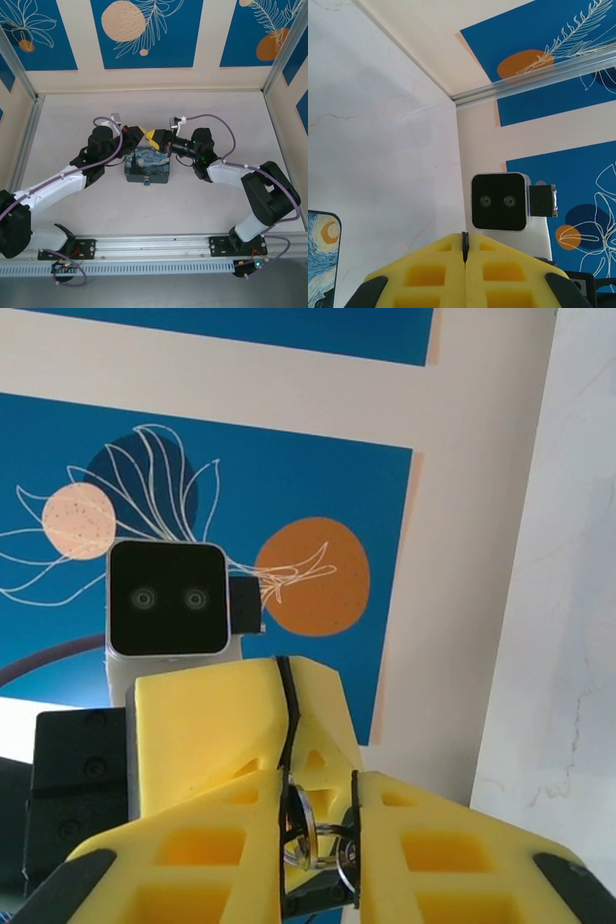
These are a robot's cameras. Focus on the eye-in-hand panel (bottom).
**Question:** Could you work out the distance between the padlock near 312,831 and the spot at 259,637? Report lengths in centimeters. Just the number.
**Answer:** 59.6

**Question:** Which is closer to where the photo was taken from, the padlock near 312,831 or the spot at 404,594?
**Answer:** padlock near 312,831

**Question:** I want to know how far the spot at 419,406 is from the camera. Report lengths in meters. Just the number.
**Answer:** 0.657

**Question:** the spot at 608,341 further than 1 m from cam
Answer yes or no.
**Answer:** No.

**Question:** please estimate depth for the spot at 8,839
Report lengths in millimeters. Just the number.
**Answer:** 191

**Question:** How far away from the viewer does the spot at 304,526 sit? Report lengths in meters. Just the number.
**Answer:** 0.676

